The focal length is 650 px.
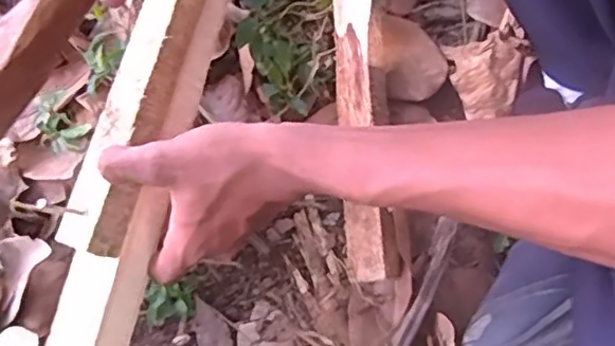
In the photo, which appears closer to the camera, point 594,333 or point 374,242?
point 594,333

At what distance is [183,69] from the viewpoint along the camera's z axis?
412mm

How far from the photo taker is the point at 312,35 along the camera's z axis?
1.570 ft

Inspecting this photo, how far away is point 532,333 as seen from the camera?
36.6cm

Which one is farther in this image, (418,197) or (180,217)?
(180,217)

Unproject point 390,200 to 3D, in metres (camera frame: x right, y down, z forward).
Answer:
(0.041, 0.014, 0.319)

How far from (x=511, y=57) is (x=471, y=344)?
7.91 inches

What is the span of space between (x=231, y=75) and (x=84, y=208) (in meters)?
0.158

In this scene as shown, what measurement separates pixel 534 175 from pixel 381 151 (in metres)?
0.078

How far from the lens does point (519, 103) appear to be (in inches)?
17.33

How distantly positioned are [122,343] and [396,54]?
272 mm

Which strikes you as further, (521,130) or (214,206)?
(214,206)

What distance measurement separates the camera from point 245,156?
0.347 meters

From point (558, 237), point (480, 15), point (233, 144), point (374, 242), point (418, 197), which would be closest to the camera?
point (558, 237)

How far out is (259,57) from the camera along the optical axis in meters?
0.464

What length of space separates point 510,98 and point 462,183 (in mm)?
173

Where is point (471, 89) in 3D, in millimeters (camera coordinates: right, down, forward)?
(116, -59, 453)

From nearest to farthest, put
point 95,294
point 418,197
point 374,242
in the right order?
point 418,197 < point 95,294 < point 374,242

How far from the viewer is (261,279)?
0.464 metres

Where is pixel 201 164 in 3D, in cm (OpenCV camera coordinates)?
(-5.6, -0.5, 34.7)

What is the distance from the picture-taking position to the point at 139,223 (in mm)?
403

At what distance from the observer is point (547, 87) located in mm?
438

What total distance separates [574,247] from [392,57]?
234 millimetres
